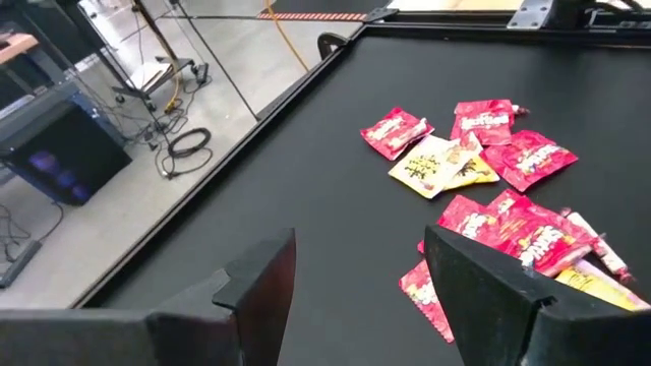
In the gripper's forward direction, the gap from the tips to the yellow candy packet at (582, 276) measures 14.3 cm.
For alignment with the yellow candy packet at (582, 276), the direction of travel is right.
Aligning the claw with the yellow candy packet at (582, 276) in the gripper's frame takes 21.0 cm to the right and 11.4 cm down.
